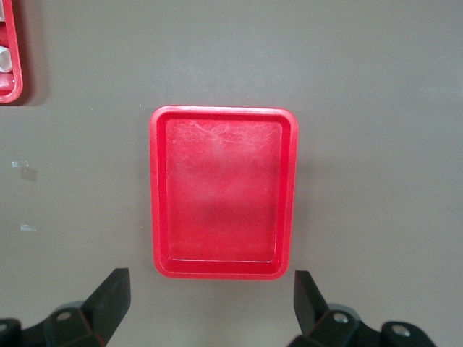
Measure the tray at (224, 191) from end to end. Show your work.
Physical size ≈ 33.0 cm
Edge pixels: (220, 278), (224, 107)
Size in pixels = √((224 - 220)² + (278 - 107)²) = 171 px
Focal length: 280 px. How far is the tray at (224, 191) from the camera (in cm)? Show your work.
Distance = focal length · physical size / size in pixels = 280 · 33.0 / 171 = 54.0 cm
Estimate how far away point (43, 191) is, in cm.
54.9
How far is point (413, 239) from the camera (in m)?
0.566
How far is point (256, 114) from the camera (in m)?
0.497
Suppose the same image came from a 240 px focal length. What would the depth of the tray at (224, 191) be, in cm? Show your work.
Distance = focal length · physical size / size in pixels = 240 · 33.0 / 171 = 46.3 cm
